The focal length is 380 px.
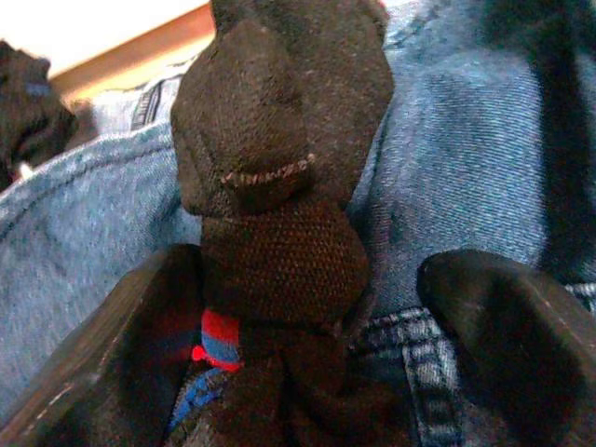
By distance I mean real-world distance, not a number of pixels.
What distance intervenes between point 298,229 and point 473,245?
0.048 meters

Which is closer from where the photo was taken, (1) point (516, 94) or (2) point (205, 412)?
(2) point (205, 412)

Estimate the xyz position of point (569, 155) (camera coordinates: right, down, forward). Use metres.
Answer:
(0.066, -0.017, 0.091)

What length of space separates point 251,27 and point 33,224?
85mm

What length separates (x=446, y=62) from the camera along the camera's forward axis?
0.113 metres

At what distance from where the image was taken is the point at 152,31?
0.959 feet

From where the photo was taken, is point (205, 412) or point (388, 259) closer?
point (205, 412)

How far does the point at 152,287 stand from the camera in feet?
0.231

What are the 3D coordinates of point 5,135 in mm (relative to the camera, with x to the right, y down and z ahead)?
(-97, -30, 123)

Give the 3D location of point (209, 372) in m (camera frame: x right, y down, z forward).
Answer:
(-0.021, 0.034, 0.086)

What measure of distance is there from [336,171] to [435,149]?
0.034m

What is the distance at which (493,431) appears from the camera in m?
0.078

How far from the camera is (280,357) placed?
0.259ft

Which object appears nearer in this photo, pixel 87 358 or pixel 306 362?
pixel 87 358

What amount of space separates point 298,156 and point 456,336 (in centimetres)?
5.6

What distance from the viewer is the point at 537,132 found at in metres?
0.095

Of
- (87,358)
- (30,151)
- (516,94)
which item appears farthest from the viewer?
(30,151)

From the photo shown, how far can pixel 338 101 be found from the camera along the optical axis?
0.086m

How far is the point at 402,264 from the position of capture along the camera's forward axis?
9.9 centimetres

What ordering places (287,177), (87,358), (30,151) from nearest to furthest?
(87,358) → (287,177) → (30,151)

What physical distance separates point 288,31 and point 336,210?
0.042 metres

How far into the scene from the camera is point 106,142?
115 mm
